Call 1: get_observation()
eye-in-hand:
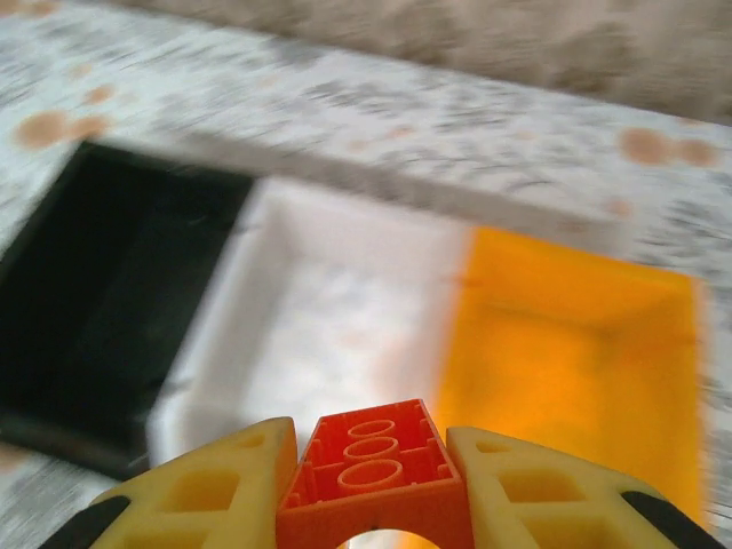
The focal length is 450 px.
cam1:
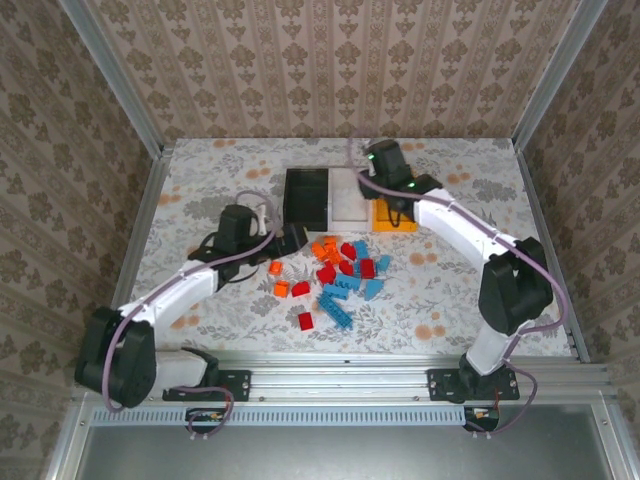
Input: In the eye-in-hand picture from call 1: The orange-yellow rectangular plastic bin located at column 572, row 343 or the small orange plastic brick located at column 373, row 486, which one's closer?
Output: the small orange plastic brick
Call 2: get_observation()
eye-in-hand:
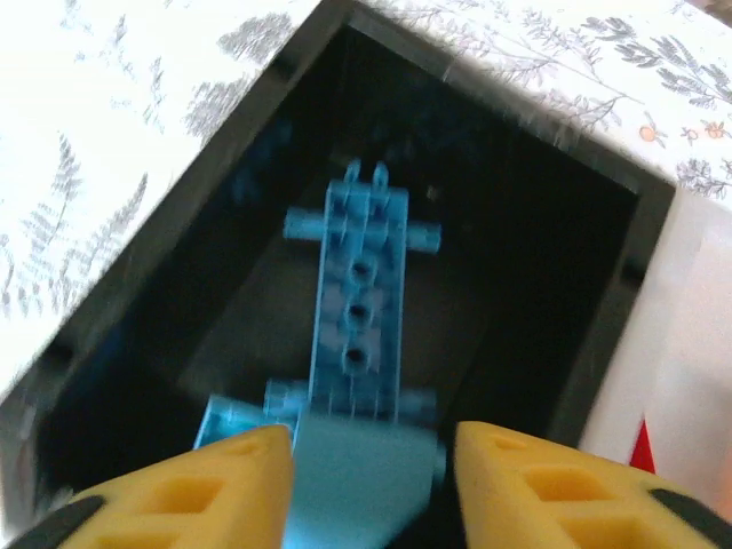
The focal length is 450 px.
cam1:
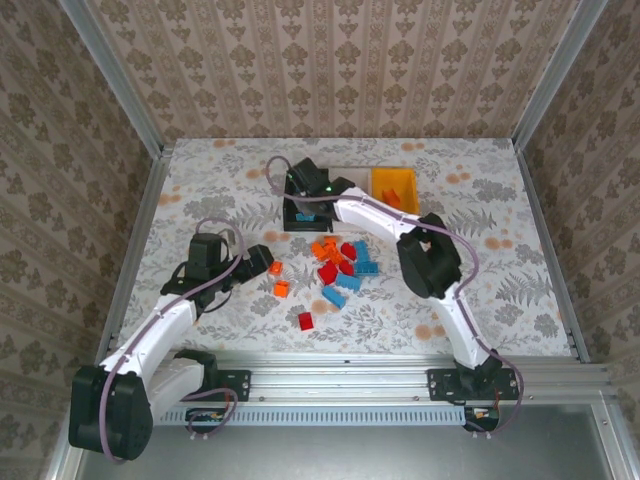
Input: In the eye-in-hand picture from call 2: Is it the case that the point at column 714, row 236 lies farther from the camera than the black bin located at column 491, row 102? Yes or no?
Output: yes
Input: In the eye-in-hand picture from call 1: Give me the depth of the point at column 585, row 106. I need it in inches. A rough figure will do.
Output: 15 inches
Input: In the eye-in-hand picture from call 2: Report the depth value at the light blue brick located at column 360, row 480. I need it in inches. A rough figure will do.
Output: 5 inches
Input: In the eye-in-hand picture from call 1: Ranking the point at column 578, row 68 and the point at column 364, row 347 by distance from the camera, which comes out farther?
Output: the point at column 578, row 68
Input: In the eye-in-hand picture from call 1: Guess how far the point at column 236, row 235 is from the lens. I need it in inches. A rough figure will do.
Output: 9 inches
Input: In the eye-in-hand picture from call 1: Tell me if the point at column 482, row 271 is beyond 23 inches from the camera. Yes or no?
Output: no
